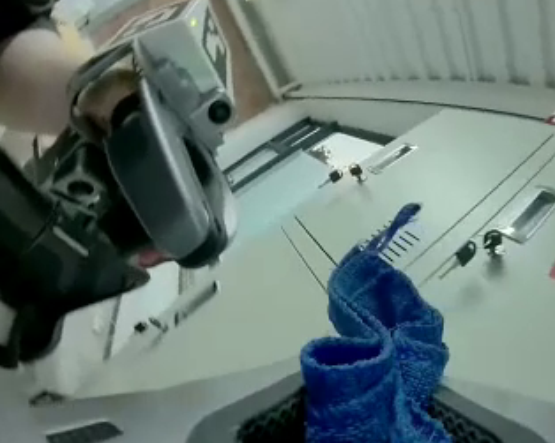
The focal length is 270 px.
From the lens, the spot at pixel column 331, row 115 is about 123.4 in away.
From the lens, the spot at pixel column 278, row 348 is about 12.3 in away.
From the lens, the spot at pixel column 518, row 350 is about 5.6 in away.
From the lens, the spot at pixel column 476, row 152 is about 13.7 in away.
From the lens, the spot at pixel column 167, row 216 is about 5.0 in away.
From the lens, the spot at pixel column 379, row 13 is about 65.7 in away.
